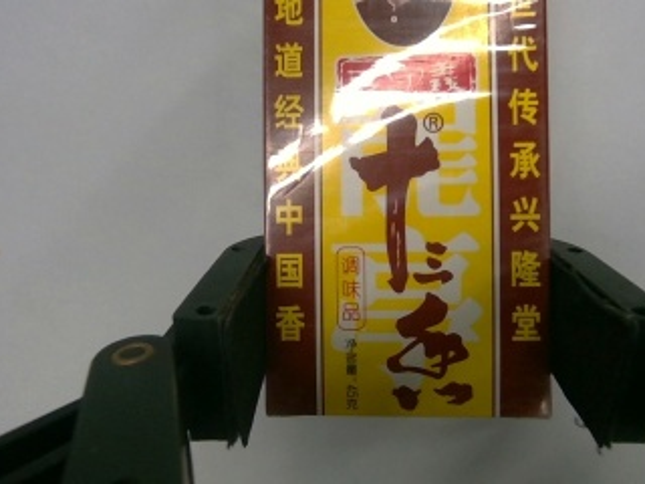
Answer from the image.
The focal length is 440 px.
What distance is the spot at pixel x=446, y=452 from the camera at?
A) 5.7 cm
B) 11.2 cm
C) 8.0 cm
B)
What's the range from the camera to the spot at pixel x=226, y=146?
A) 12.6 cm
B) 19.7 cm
A)
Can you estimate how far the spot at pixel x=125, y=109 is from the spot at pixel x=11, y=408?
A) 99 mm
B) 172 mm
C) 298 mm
A)
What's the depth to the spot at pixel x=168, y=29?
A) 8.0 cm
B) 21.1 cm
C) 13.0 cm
C)
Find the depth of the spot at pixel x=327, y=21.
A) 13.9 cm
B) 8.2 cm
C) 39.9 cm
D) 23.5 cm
B)
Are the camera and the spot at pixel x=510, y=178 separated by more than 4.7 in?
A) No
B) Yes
A)
